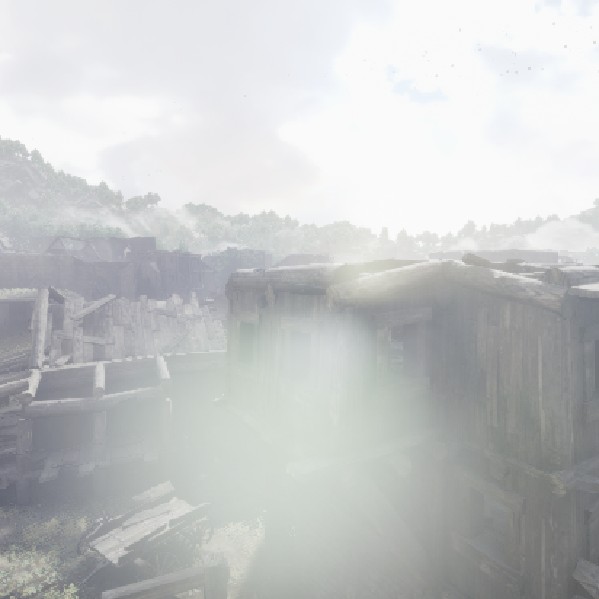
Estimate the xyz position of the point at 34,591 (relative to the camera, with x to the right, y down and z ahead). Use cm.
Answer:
(-657, 738, 1233)

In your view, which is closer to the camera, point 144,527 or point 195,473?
point 144,527

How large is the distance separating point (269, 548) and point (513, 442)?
10101 mm

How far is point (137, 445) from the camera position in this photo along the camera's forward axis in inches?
734

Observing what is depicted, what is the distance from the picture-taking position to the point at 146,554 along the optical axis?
45.1 ft

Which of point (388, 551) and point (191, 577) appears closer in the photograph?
point (191, 577)

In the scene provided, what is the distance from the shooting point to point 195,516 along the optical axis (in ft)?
47.1

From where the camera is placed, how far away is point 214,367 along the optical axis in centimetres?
2112

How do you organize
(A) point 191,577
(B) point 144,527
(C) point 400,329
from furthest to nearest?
(C) point 400,329 → (B) point 144,527 → (A) point 191,577

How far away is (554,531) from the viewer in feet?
20.9

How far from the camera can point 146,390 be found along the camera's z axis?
18149 mm

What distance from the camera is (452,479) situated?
807cm

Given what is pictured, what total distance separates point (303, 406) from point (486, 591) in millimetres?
4361

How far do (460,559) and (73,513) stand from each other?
12.9m

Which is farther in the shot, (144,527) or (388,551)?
(144,527)

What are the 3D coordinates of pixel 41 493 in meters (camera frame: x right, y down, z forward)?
(-9.03, 6.97, 17.47)

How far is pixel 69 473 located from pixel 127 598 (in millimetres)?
12808

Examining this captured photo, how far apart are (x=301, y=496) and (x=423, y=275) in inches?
294

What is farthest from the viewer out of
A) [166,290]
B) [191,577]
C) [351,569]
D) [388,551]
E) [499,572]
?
[166,290]

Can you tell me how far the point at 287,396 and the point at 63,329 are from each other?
649 inches

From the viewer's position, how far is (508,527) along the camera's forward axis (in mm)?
7033

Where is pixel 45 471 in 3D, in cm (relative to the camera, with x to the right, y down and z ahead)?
(-849, 592, 1669)

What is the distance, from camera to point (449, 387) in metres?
8.11
